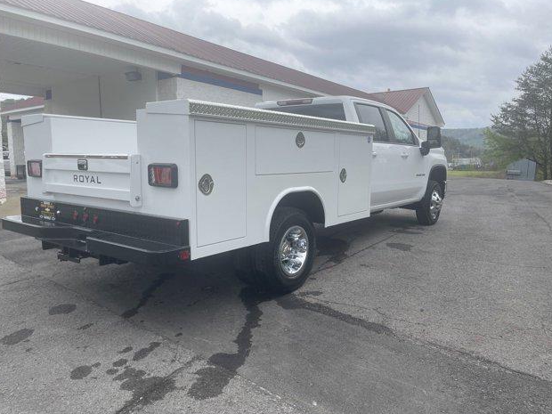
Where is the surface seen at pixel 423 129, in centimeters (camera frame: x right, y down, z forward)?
(1039, -546, 3147)

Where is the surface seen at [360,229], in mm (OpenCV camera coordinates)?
(1491, 394, 7910)

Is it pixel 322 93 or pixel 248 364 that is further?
pixel 322 93

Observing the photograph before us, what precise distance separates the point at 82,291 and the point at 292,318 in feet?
7.50

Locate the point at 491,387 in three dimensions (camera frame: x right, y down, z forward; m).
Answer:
(1.38, 1.16, 2.86)

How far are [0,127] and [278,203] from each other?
25.2 ft

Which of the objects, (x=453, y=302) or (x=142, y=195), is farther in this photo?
(x=453, y=302)

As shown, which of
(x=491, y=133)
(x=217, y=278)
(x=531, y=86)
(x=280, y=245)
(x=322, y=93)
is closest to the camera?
(x=280, y=245)

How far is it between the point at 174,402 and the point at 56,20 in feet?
30.8

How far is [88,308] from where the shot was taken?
13.8ft

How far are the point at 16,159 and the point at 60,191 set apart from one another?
66.8ft

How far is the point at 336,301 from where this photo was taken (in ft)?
14.4

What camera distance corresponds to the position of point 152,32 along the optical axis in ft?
43.7

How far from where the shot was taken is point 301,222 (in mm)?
4531

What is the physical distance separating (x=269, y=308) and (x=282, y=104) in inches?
125

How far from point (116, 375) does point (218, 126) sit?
190 centimetres

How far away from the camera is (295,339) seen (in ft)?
11.6

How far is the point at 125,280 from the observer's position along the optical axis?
4.98 metres

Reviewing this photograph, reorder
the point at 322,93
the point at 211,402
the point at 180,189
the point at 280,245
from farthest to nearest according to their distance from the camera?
1. the point at 322,93
2. the point at 280,245
3. the point at 180,189
4. the point at 211,402

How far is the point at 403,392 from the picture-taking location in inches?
111

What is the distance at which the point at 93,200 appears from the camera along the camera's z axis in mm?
3969

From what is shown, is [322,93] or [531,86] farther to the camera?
[531,86]

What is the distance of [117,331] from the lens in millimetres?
3688
